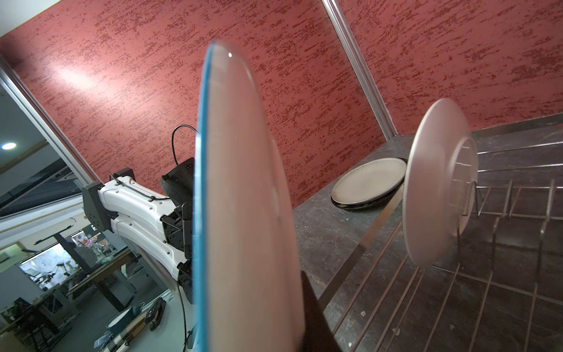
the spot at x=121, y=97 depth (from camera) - 66 cm.
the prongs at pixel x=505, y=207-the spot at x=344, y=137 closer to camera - The prongs at pixel x=505, y=207.
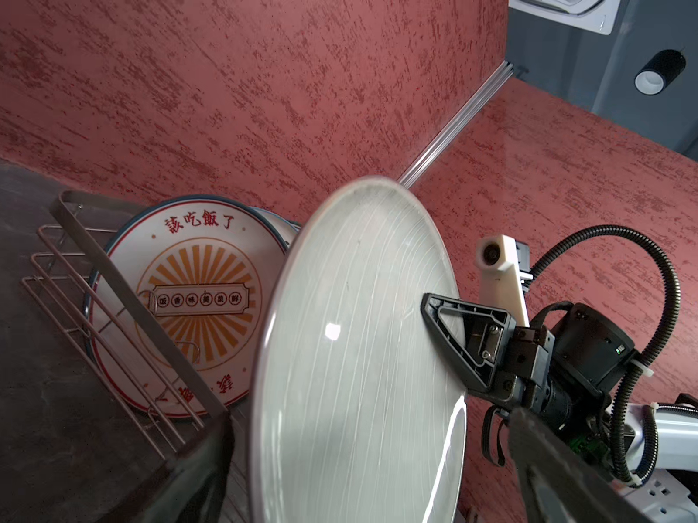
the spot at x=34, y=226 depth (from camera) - 38 cm.
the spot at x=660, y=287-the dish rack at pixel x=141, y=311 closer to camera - The dish rack at pixel x=141, y=311.
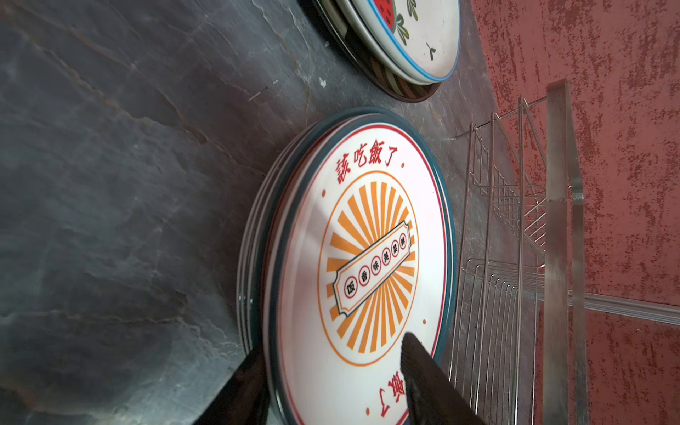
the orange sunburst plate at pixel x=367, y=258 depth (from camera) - 16 cm.
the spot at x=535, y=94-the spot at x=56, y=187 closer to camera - The spot at x=56, y=187.
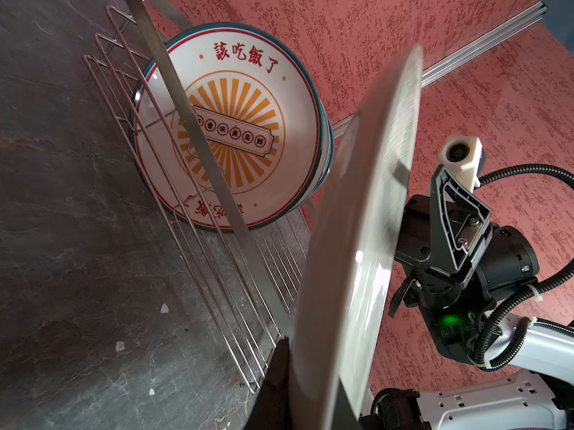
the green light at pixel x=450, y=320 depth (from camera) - 27 cm.
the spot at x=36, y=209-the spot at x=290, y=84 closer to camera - The spot at x=36, y=209.
